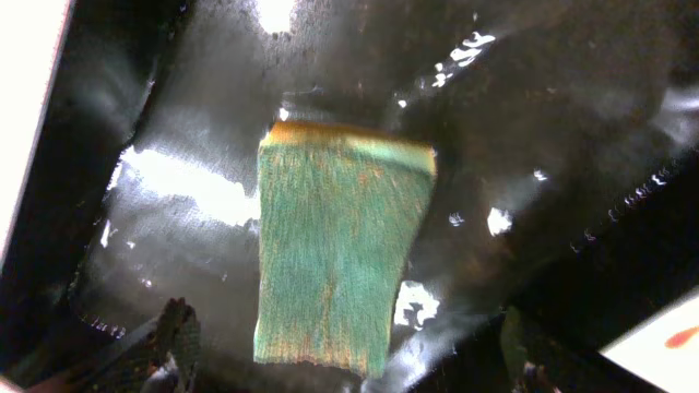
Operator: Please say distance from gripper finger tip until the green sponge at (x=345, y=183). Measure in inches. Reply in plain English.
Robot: Straight-line range from the fingertips to the green sponge: 1.6 inches.
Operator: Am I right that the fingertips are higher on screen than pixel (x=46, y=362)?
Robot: Yes.
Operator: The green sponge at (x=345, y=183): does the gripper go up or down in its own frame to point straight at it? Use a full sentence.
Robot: In gripper coordinates, pointing straight at the green sponge at (x=345, y=183) requires the gripper to move up.
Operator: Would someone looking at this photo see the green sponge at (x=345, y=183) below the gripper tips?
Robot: No.
